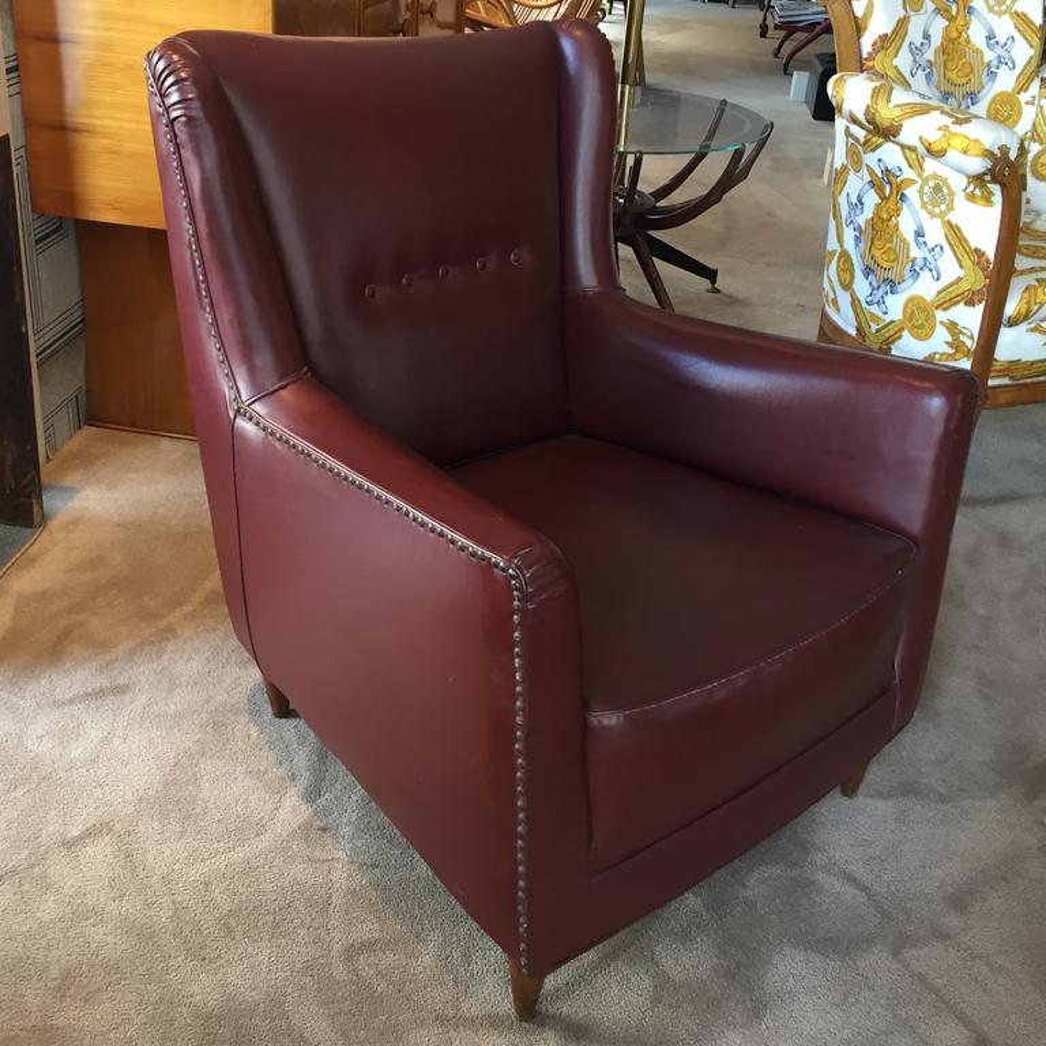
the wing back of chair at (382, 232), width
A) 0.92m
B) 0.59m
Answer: B) 0.59m
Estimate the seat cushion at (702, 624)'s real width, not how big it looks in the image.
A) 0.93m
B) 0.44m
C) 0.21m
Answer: B) 0.44m
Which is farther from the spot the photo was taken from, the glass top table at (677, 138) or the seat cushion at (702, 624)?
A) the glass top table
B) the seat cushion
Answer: A) the glass top table
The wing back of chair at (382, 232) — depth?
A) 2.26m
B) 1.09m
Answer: A) 2.26m
